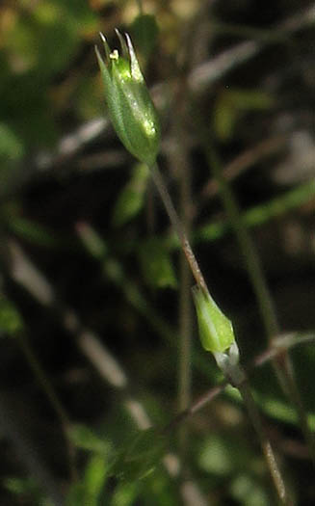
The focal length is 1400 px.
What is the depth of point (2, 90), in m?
0.074
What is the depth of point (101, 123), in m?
0.070
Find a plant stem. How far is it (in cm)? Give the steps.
Pixel: (233, 369)
Edges: (155, 164), (288, 502)
Size in the image = sqrt((288 - 155)^2 + (502 - 164)^2) = 363 px
Real size ≈ 1.3 cm
Distance from the camera = focal length * real size / size in the image = 1400 * 1.3 / 363 = 5.0 cm
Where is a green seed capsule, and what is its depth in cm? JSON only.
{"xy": [129, 101], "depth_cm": 4.8}
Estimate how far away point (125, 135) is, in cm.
4.9
